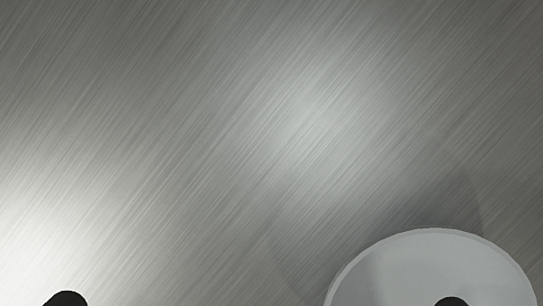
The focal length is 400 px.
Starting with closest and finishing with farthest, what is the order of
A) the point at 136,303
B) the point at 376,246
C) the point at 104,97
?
the point at 376,246, the point at 104,97, the point at 136,303

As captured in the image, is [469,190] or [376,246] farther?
[469,190]

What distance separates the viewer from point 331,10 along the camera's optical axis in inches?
9.32

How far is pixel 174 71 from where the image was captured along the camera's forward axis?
24.6 centimetres

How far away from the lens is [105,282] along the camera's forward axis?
27.5cm

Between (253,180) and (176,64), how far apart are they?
0.281 feet

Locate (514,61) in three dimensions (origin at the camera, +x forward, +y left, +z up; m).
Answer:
(0.239, -0.144, 0.054)

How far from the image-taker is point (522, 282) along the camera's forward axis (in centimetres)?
22.7

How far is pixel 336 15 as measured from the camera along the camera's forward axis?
0.778ft

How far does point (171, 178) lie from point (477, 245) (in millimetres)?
190

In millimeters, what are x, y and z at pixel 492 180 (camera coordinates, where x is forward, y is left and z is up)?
(253, -138, -17)

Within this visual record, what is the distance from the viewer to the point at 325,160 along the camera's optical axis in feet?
0.833

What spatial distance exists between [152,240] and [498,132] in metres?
0.230

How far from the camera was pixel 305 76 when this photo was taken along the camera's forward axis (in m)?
0.244

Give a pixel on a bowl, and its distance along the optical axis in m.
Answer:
[429,274], 0.262 m

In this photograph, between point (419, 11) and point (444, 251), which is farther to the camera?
point (444, 251)

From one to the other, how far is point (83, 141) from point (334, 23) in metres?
0.173

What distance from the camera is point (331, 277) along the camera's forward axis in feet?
0.882
